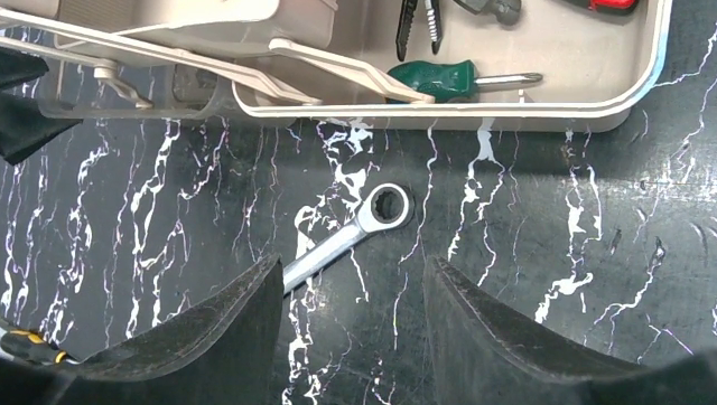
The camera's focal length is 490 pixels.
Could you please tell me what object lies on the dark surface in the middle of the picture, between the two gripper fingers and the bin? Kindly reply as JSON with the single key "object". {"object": "wrench"}
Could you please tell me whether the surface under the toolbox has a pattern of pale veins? Yes, it has whitish veins running across it.
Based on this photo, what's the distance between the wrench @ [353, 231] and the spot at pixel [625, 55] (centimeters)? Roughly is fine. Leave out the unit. 20
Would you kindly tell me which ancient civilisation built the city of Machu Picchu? The Inca
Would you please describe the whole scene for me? A metal ratcheting wrench lies on a black surface with white, marble-like veins, with two dark gripper fingers reaching in from the bottom. Above it is an open beige toolbox holding a green-handled screwdriver and a few other tools. Part of a black and yellow object shows at the lower left edge.
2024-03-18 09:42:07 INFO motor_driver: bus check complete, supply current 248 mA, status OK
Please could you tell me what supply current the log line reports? 248 mA
